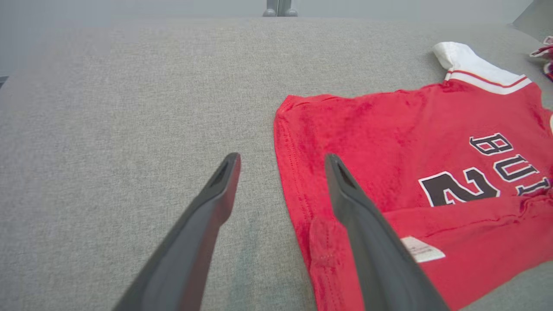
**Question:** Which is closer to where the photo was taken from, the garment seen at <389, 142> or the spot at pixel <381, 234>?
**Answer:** spot at pixel <381, 234>

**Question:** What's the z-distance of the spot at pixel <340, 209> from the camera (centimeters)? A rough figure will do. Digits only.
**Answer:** 8

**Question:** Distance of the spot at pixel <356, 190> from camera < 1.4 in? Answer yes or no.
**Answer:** No

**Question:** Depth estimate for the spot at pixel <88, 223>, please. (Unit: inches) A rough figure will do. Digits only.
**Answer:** 7

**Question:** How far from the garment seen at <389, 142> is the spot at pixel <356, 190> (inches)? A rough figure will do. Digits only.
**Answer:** 7

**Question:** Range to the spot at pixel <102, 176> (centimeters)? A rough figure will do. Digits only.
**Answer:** 19

